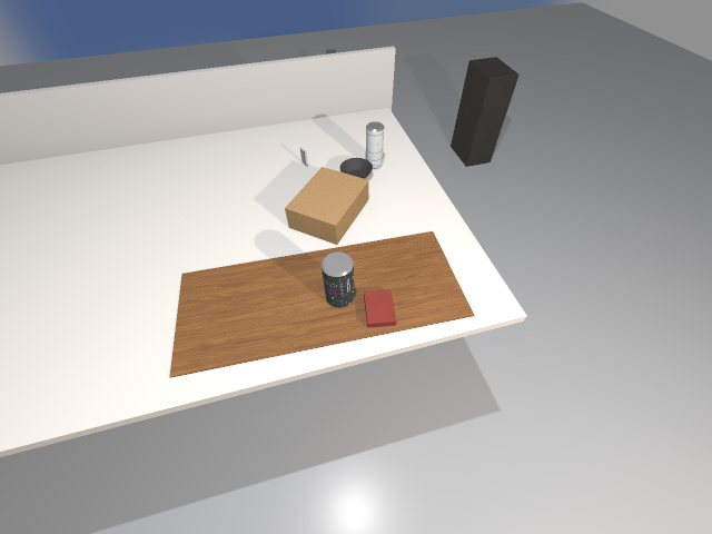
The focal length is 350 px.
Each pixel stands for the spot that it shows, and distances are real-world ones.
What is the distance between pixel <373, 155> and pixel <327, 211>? ~12 inches
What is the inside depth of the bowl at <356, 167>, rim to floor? ~1 inch
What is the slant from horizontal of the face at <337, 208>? ~0 degrees
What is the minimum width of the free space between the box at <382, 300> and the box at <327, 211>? ~7 inches
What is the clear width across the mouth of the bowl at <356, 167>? ~4 inches
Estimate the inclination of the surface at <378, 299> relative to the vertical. ~90 degrees
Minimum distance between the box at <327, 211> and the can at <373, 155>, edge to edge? ~5 inches
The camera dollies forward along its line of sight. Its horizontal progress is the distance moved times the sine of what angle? ~39 degrees
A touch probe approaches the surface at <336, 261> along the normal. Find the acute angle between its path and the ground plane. ~90 degrees
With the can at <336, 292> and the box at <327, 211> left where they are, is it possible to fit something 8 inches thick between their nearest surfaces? No
